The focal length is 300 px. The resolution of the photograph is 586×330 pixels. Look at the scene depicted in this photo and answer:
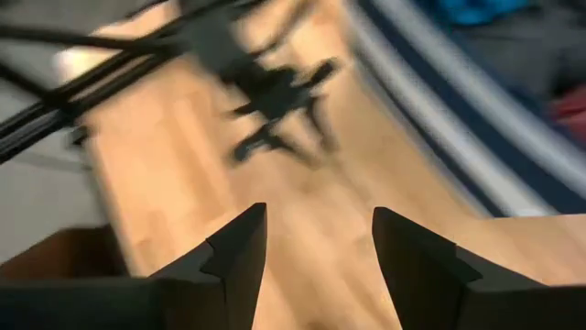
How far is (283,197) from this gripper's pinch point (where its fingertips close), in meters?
0.36

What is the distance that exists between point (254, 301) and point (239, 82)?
0.985ft

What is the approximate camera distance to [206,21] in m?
0.28

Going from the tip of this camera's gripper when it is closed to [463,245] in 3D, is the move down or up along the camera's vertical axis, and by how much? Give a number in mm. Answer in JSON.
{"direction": "down", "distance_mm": 89}

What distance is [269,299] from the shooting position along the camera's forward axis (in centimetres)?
42.4

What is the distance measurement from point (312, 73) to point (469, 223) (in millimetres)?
297

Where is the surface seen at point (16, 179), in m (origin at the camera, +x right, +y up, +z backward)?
(-1.335, -0.061, -1.413)

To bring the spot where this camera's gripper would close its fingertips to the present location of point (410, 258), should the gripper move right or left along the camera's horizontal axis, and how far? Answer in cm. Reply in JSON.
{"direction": "right", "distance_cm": 2.1}

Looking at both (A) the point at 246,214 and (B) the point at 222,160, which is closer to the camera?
(A) the point at 246,214

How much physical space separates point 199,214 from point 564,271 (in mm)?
516

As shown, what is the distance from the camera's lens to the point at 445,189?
43.1cm

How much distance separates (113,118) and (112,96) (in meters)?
0.05

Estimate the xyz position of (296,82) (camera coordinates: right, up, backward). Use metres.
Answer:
(0.002, 0.103, -0.364)

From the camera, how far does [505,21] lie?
311 millimetres

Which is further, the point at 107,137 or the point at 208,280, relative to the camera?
the point at 107,137

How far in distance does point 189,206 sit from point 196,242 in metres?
0.06

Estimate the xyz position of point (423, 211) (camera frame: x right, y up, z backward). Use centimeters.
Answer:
(18.7, -6.5, -42.7)

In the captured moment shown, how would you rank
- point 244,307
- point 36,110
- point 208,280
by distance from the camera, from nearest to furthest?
1. point 208,280
2. point 244,307
3. point 36,110

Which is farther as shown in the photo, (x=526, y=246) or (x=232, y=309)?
(x=526, y=246)

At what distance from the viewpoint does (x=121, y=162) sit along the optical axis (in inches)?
21.39

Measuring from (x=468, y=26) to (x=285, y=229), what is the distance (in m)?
0.35

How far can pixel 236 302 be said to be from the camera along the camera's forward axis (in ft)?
0.22

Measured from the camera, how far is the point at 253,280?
0.269 ft

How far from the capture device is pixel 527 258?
0.39 meters

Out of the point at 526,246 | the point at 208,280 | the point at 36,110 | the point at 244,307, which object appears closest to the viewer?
the point at 208,280

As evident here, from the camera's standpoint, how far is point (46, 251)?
0.68 metres

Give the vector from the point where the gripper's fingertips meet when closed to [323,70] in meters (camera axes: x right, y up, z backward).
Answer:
(0.026, 0.137, -0.254)
